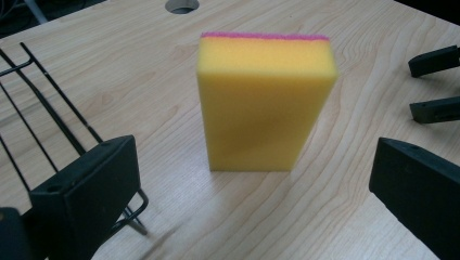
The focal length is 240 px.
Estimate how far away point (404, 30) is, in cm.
32.0
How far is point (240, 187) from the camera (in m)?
0.191
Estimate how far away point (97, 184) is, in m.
0.065
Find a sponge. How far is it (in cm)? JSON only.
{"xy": [267, 73], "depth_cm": 11.2}
